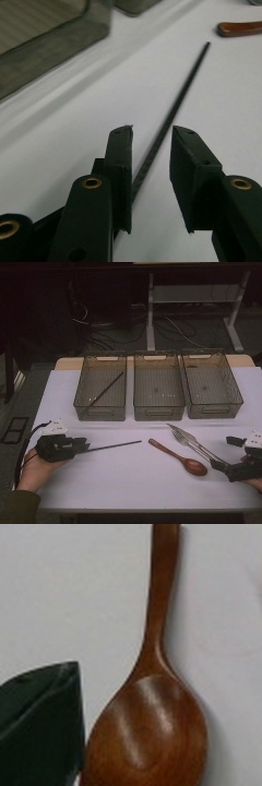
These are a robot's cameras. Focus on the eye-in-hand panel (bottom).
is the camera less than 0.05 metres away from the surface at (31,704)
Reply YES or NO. NO
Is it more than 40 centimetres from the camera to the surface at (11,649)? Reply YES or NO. NO
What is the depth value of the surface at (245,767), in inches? approximately 6.1 inches
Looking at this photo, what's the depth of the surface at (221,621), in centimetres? approximately 20.5 centimetres
